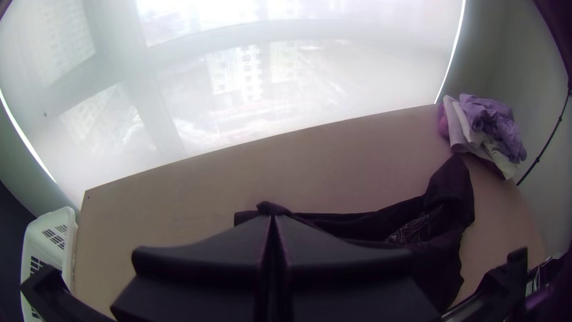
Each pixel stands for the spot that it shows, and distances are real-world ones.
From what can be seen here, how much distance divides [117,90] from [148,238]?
419mm

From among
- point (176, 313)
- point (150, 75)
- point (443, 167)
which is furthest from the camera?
point (150, 75)

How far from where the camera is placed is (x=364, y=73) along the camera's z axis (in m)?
0.63

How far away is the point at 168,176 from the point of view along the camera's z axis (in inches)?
15.04

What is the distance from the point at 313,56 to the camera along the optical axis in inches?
21.88

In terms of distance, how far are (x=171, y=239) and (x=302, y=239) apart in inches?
12.07

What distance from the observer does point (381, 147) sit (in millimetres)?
408

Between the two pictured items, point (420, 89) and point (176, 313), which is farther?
point (420, 89)

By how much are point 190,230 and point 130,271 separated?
0.14 meters

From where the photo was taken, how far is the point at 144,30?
0.35 meters

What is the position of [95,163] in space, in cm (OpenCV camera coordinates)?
(-63.9, -0.7, 53.9)

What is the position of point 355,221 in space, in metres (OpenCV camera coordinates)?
(0.130, 0.088, 0.291)

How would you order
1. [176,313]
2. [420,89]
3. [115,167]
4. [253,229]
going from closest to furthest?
1. [176,313]
2. [253,229]
3. [115,167]
4. [420,89]

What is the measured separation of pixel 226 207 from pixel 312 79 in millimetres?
487

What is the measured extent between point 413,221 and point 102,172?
3.033 ft

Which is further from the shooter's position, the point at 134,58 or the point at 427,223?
the point at 134,58

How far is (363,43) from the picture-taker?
0.55m

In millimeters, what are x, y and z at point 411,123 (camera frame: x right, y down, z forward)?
(386, -115, 464)

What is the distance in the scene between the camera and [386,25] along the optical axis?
0.51m

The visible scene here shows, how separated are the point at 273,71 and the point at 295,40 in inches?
4.57

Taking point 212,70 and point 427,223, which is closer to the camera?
point 427,223

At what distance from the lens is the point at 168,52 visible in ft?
1.39

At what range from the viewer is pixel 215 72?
51.2cm
